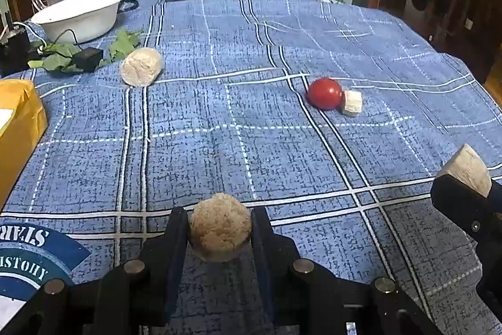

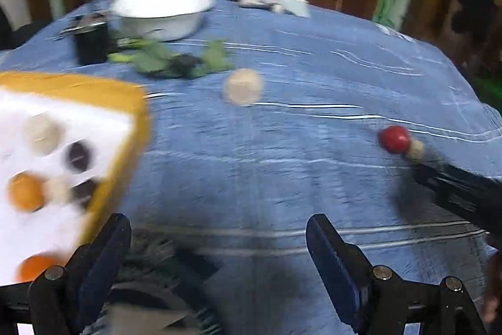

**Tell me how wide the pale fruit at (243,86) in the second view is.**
1.4 inches.

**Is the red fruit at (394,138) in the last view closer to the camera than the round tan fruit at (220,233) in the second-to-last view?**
No.

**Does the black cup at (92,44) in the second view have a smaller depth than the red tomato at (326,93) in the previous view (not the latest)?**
No.

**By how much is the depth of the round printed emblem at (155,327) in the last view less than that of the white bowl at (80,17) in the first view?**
6.0 inches.

